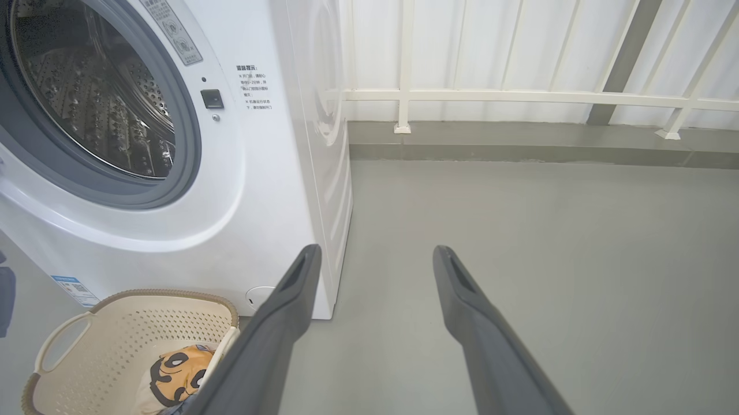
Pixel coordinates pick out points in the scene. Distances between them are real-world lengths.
point x=213, y=226–point x=529, y=165 distance:
44 inches
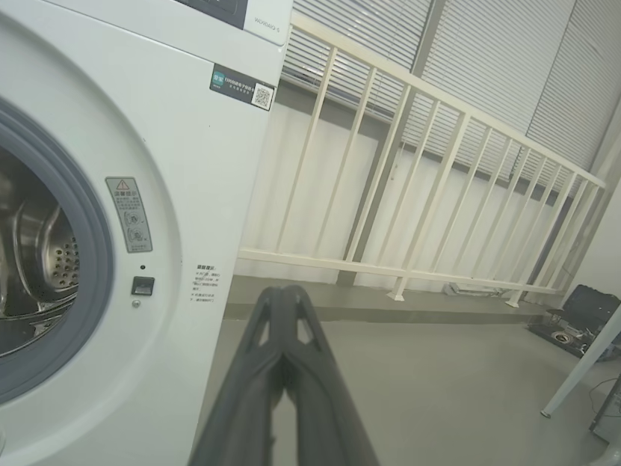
point x=314, y=215–point x=575, y=437 distance:
49 inches
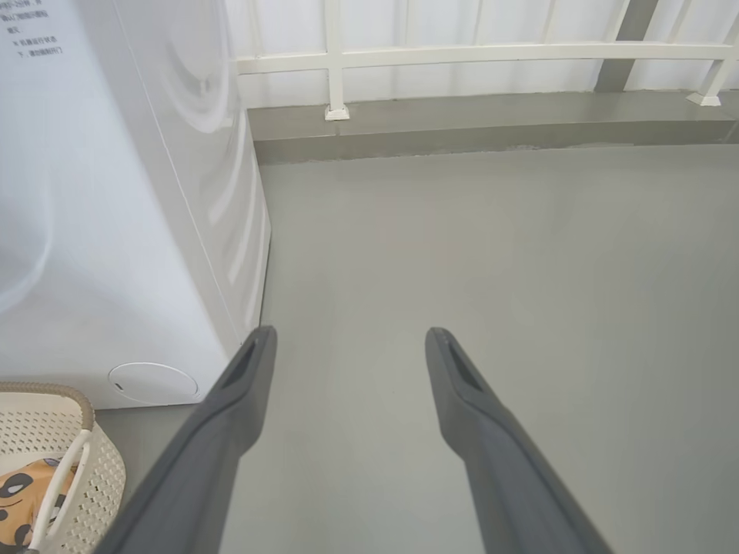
point x=126, y=34–point x=111, y=368 distance:
14 inches
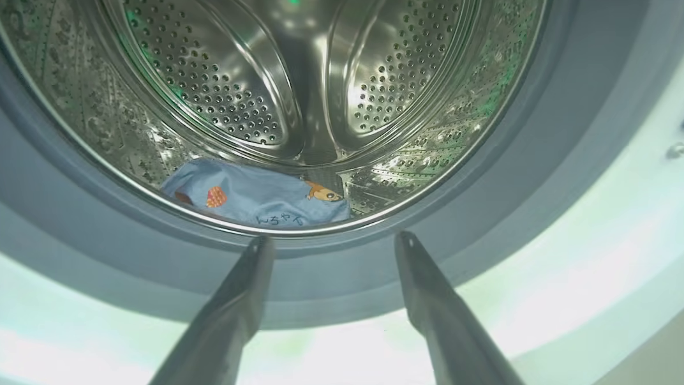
point x=11, y=246–point x=668, y=69 distance:
13 inches
